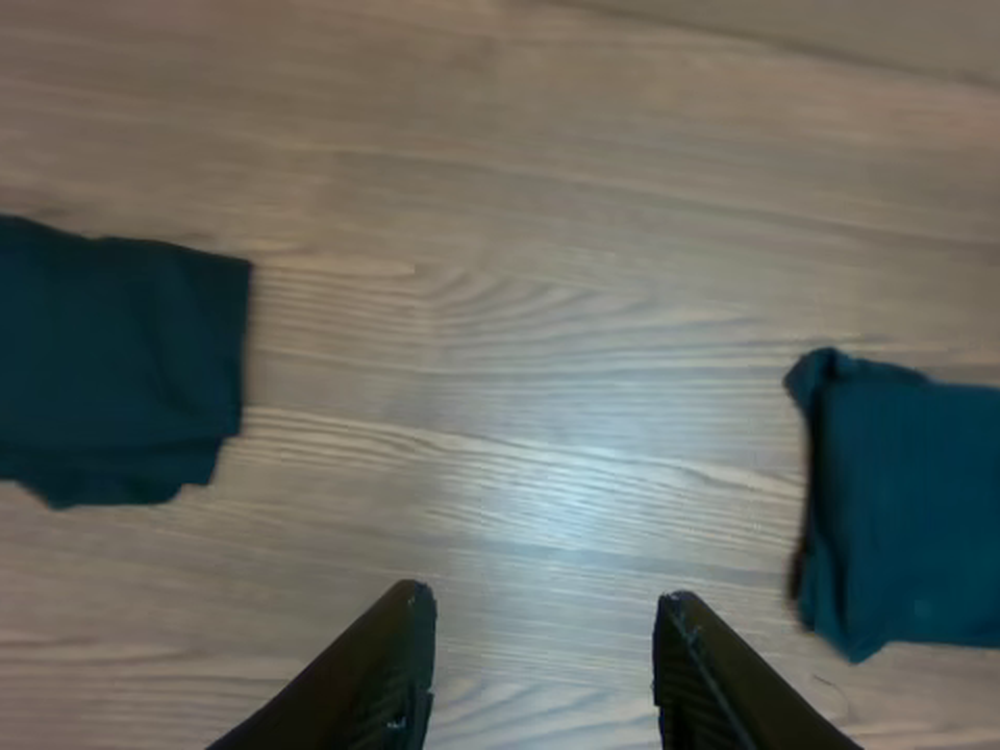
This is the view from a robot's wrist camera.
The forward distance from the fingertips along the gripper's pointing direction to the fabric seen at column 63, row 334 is 12 inches.
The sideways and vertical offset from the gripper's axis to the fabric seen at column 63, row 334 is 12 inches left and 3 inches down.
